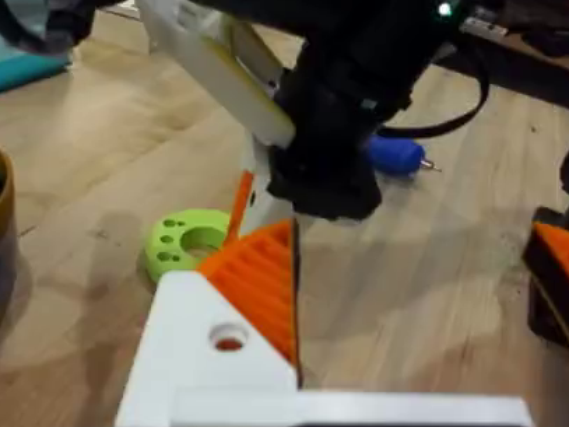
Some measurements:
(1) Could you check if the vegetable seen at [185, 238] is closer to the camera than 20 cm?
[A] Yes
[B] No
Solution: [B] No
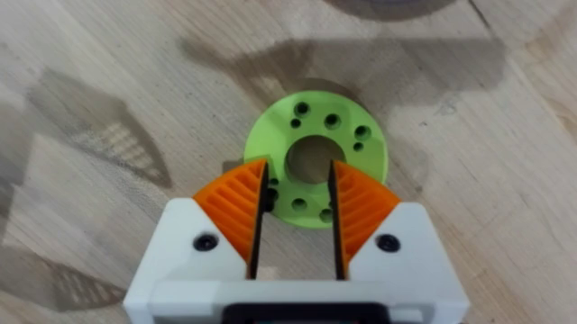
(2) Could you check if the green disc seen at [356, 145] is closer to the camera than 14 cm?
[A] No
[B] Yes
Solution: [A] No
